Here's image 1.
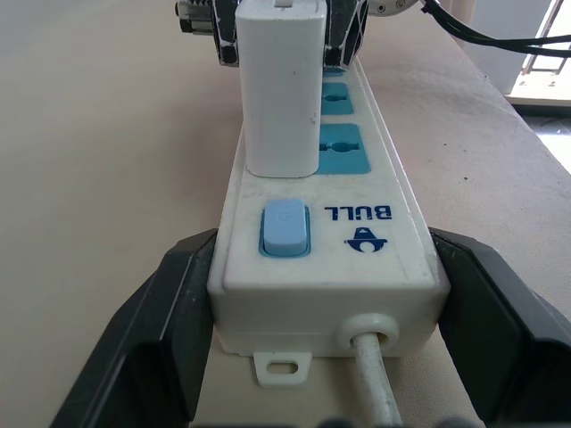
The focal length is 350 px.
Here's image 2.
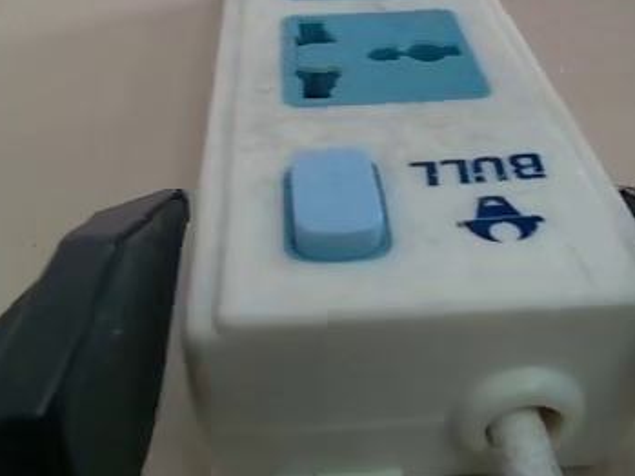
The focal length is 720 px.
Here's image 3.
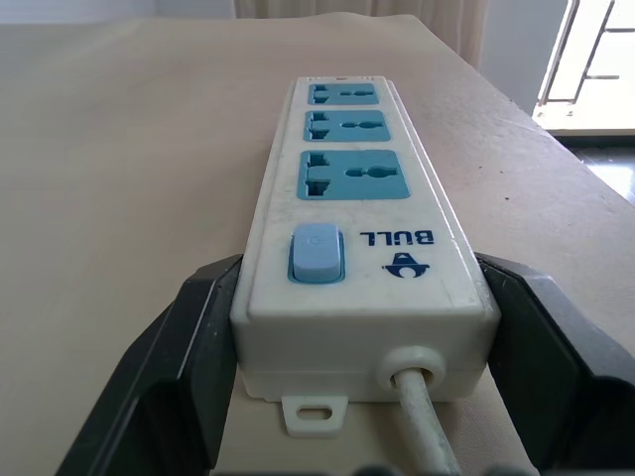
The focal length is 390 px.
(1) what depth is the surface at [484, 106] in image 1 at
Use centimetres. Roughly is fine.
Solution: 23 cm
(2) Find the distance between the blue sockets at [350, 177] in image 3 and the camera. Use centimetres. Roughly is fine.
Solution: 12 cm
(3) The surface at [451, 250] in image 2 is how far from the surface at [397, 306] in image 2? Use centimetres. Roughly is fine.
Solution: 1 cm
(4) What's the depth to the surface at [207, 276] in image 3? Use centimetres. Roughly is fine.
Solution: 8 cm
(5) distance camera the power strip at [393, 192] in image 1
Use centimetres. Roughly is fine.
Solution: 10 cm
